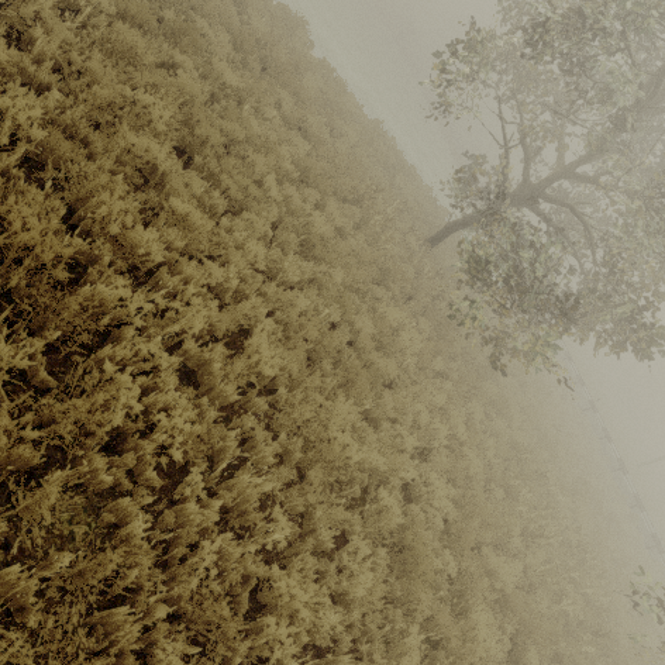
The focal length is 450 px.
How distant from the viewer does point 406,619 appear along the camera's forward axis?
20.0 ft

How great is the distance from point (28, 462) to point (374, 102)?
25.9 meters

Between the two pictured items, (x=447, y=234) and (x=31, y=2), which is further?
(x=447, y=234)

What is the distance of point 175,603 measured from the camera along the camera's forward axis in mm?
4083

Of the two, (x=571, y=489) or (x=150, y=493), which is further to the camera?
(x=571, y=489)

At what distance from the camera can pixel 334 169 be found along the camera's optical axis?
11313mm

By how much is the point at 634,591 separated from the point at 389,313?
797cm

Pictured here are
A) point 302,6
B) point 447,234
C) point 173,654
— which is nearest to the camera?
point 173,654

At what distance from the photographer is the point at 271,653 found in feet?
14.7

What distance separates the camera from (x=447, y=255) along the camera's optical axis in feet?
57.4

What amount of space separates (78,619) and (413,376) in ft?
23.5

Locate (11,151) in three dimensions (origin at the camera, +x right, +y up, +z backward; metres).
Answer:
(-3.07, 1.77, -4.52)

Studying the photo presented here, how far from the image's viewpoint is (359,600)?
548 cm

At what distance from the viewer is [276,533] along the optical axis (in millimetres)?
4856

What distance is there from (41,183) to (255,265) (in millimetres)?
2730

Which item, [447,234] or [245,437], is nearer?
[245,437]

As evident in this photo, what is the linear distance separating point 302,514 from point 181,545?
5.91 ft

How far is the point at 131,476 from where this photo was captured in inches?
172

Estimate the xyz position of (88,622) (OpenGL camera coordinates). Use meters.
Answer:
(-1.72, -2.04, -3.65)

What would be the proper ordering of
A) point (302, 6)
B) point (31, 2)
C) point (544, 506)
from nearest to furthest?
point (31, 2) → point (544, 506) → point (302, 6)

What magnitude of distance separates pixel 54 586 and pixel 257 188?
6.32 m

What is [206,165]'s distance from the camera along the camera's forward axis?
716 centimetres

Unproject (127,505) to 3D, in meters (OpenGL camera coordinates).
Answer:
(-1.63, -1.37, -4.01)
